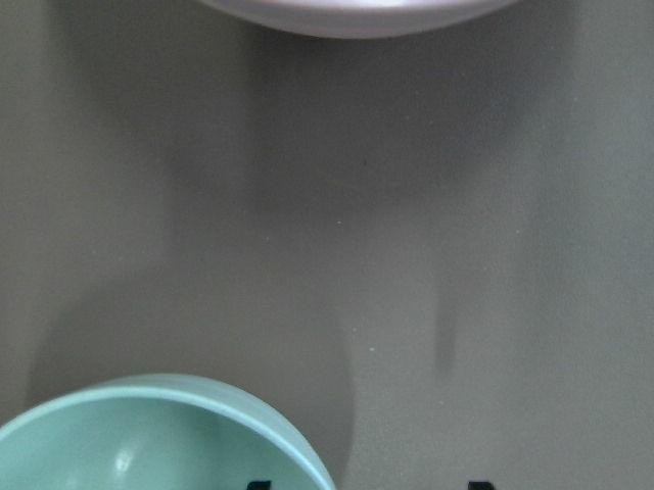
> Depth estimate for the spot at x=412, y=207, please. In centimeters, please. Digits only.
19.0
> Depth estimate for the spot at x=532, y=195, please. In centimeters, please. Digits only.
19.0
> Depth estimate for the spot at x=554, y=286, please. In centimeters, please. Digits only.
19.4
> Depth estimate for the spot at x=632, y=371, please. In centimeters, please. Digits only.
19.8
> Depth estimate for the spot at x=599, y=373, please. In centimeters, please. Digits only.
19.8
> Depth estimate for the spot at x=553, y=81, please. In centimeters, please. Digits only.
18.6
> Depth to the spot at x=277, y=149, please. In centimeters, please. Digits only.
18.8
